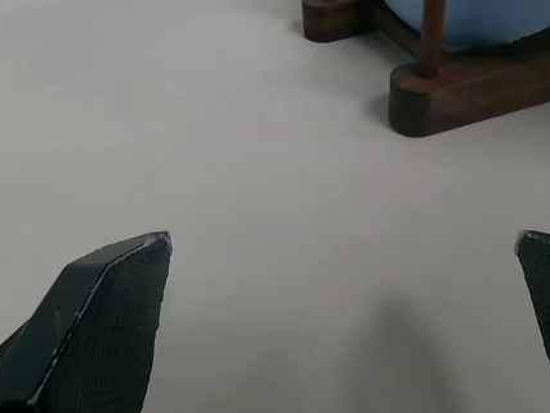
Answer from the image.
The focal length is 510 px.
### The rack @ (504, 69) vs the surface at (367, 390): is the first one farther from the camera? Write 1 for yes and 0 for no.
1

### Compute the depth of the surface at (444, 376) in camera coordinates.
11.6 cm

### Depth-wise, which is further back, the surface at (430, 311) or the surface at (76, 331)?
The surface at (430, 311)

### From the camera's point of view, is the surface at (308, 329) more than 18 cm away? Write 1 for yes and 0 for no.
0

### Could you estimate how far the surface at (310, 368) is from the camera?
12.2 cm

### Estimate depth: the surface at (315, 321).
13.1 cm

